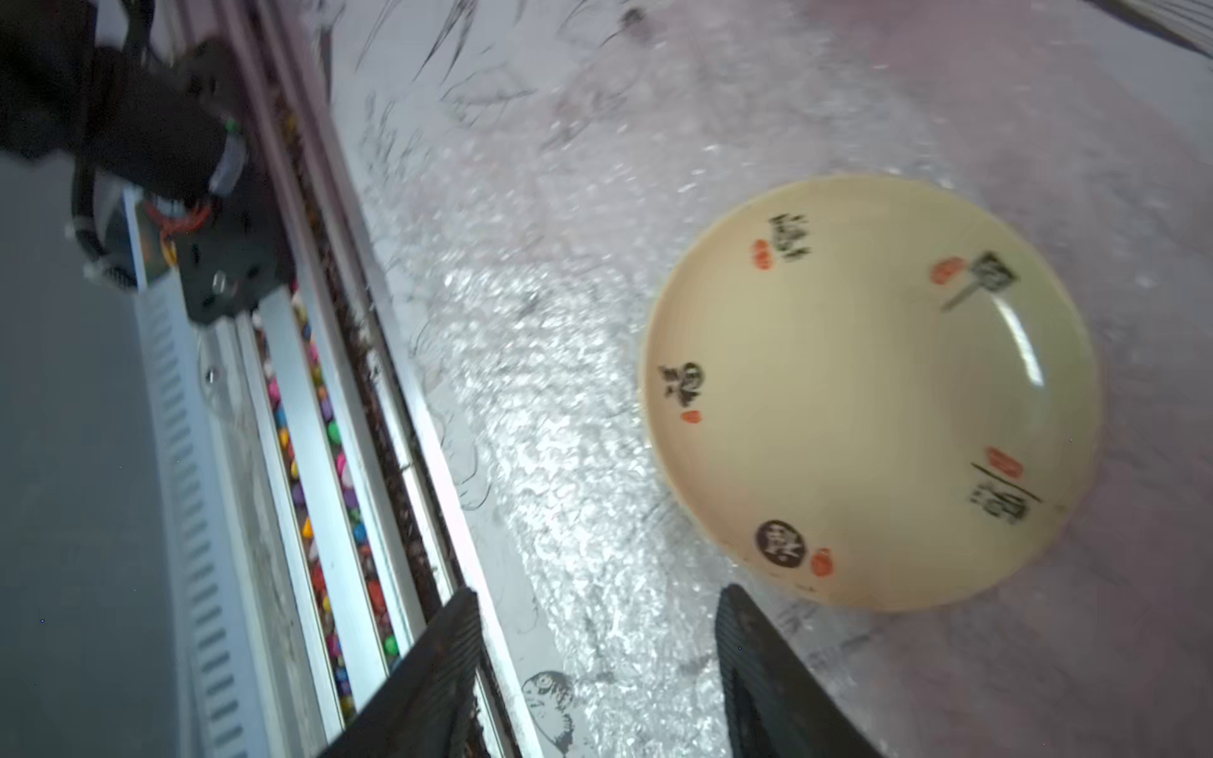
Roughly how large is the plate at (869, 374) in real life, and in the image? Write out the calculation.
True size ~ 15.5 cm
Opposite edges: (755, 570), (989, 215)
Size in the image = sqrt((989 - 755)**2 + (570 - 215)**2) = 425 px
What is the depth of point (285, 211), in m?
0.267
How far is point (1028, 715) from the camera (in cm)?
14.6
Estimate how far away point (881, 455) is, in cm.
16.9
